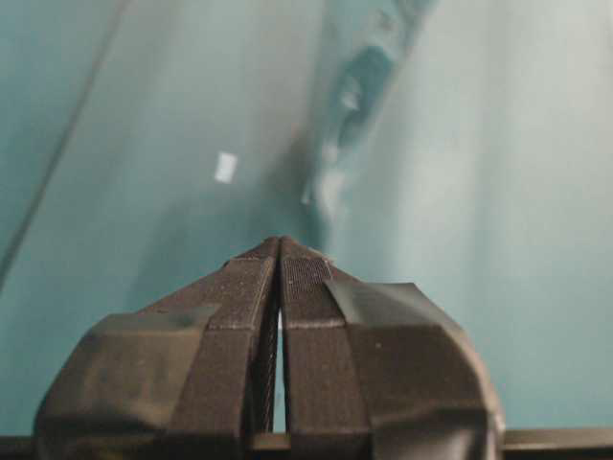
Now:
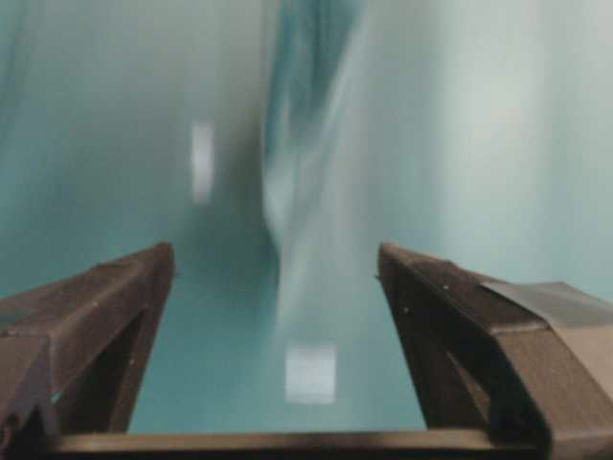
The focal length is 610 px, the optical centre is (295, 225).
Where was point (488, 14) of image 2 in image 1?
[457, 99]
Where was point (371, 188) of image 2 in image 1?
[354, 204]
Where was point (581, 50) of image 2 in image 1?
[520, 138]
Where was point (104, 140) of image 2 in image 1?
[160, 130]
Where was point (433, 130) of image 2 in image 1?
[405, 173]
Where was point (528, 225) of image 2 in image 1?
[462, 252]
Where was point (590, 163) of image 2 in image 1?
[513, 218]
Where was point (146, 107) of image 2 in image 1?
[195, 113]
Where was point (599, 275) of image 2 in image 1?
[506, 295]
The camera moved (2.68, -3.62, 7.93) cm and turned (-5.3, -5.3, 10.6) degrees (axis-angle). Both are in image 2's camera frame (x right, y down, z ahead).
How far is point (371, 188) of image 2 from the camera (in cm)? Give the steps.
Match in image 1: (354, 204)
Lens distortion: small
Corrected for the turn = (354, 204) rotated by (5.3, 5.3, -10.6) degrees = (402, 131)
Disparity in y = 131 − 188 = -57 px
Pixels from centre = 131 − 225 = -94 px
Depth = (focal length × move down − pixels from centre × move ahead) ÷ disparity = (610 × (-3.62) − (-94) × 7.93) ÷ (-57) = (-2208.2 − (-745.42)) ÷ (-57) = -1462.78 ÷ (-57) = 25.7 cm
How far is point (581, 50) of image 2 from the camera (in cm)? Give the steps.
Match in image 1: (520, 138)
Lens distortion: small
Corrected for the turn = (520, 138) rotated by (5.3, 5.3, -10.6) degrees = (565, 27)
Disparity in y = 27 − 50 = -23 px
Pixels from centre = 27 − 225 = -198 px
Depth = (focal length × move down − pixels from centre × move ahead) ÷ disparity = (610 × (-3.62) − (-198) × 7.93) ÷ (-23) = (-2208.2 − (-1570.14)) ÷ (-23) = -638.06 ÷ (-23) = 27.7 cm
